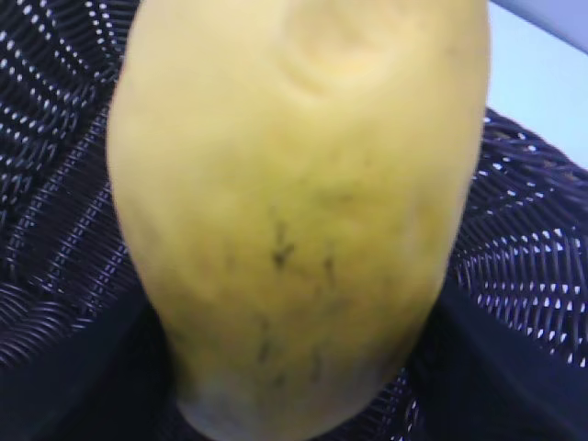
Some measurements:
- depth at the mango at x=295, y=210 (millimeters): 64
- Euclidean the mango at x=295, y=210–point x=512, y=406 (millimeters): 41
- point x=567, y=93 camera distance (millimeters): 296
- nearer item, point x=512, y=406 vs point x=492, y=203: point x=512, y=406
